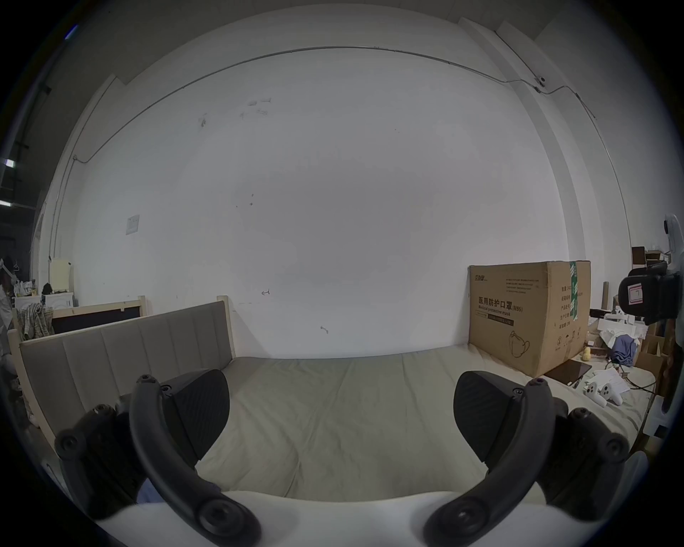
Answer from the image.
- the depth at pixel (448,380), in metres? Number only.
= 0.704
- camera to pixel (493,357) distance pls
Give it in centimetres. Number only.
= 81.9
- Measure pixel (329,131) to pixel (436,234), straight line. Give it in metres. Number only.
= 0.961
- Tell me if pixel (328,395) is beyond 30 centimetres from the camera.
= yes
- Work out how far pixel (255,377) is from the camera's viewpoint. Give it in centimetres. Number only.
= 83.8
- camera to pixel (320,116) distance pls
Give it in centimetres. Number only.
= 112.7
